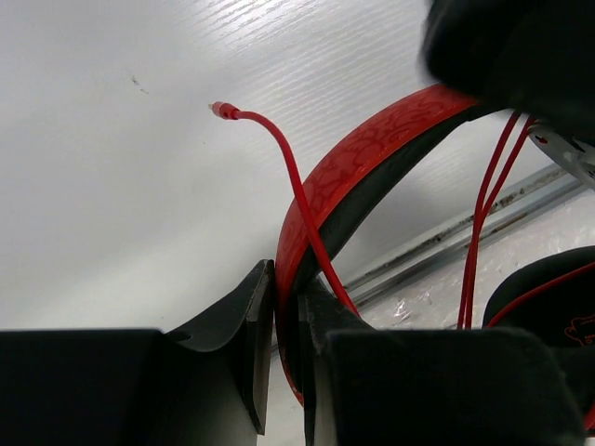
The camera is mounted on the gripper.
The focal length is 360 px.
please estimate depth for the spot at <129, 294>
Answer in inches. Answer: ~10.4 inches.
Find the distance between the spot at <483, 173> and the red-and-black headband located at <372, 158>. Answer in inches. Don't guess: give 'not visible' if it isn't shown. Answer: ~8.1 inches.
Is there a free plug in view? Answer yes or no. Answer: Yes.
